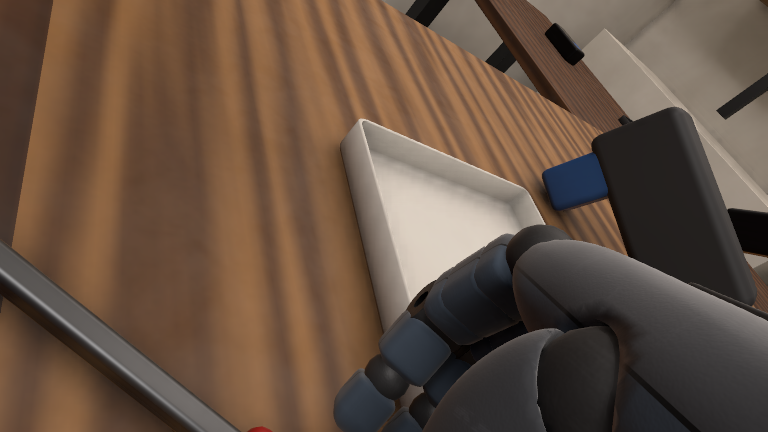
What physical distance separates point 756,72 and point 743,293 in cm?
292.7

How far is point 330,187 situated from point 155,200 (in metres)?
0.114

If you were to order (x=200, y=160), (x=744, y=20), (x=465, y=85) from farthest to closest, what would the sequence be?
1. (x=744, y=20)
2. (x=465, y=85)
3. (x=200, y=160)

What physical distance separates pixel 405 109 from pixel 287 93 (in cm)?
14.5

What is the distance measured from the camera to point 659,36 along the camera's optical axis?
9.911 feet

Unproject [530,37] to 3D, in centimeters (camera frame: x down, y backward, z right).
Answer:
(-61.4, -160.4, 50.4)

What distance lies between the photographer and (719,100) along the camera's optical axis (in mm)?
2707

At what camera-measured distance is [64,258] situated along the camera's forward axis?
177 mm

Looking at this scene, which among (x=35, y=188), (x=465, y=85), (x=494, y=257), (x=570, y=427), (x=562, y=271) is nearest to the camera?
(x=570, y=427)

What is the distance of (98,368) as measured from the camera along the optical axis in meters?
0.158

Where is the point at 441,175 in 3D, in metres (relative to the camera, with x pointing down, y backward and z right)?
(-0.034, -0.395, 0.049)

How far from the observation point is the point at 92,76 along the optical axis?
0.782 ft

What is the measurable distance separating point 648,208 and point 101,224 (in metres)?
0.461

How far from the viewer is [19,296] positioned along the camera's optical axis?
15.2 cm

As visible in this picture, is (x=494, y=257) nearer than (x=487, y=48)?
Yes

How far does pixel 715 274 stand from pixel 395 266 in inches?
13.48

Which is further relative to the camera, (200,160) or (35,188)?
(200,160)

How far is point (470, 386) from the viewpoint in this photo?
0.077 meters

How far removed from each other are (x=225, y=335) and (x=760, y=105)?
10.642 feet

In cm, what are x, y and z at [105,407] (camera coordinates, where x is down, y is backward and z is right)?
(6.4, -15.6, -9.3)

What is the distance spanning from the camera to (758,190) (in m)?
2.171

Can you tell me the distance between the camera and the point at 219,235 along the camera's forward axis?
0.227m

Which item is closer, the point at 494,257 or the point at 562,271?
the point at 562,271
